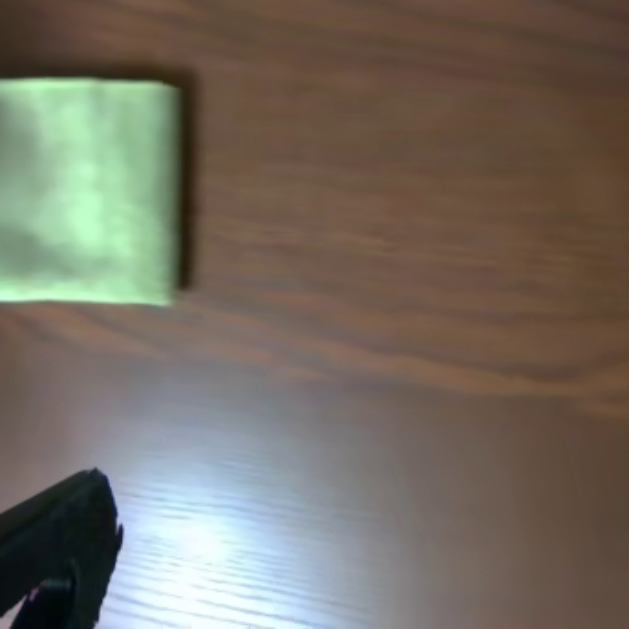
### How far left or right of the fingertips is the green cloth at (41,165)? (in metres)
Left by 0.221 meters.

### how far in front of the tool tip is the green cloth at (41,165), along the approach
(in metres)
About 0.295 meters.

